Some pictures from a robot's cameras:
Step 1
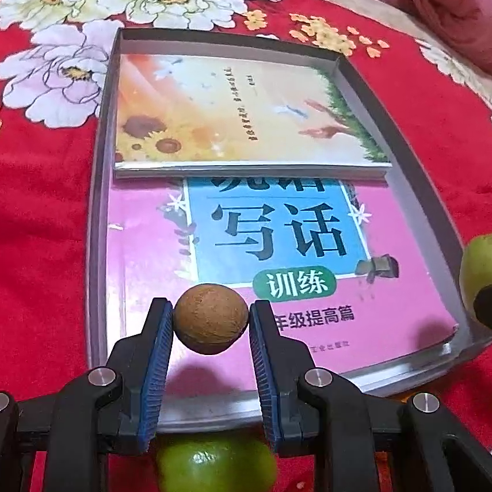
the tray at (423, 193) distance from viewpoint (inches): 9.1
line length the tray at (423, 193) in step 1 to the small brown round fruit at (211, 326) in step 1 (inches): 8.1
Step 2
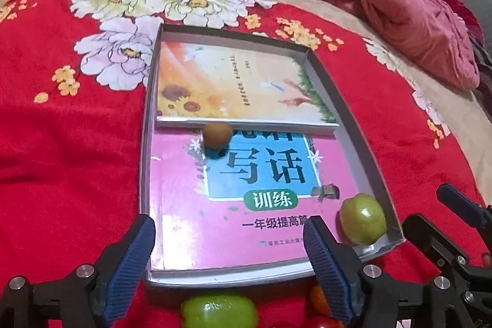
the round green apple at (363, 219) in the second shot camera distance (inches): 7.5
